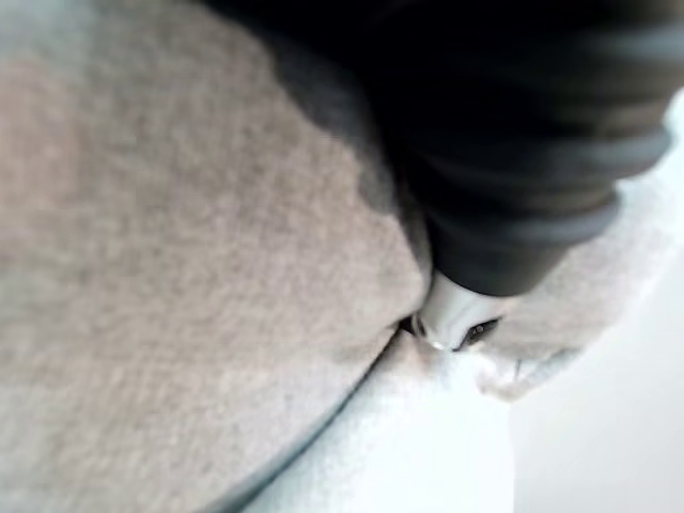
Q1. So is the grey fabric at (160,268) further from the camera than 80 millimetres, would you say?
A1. no

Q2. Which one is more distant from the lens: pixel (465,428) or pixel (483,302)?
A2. pixel (465,428)

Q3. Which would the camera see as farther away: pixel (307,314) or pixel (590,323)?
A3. pixel (590,323)

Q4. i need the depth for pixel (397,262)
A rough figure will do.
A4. ~67 millimetres

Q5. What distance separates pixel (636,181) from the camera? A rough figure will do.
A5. ~74 millimetres

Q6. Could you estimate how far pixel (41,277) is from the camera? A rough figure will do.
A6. ~40 millimetres

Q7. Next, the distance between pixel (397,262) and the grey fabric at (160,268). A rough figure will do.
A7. ~42 millimetres

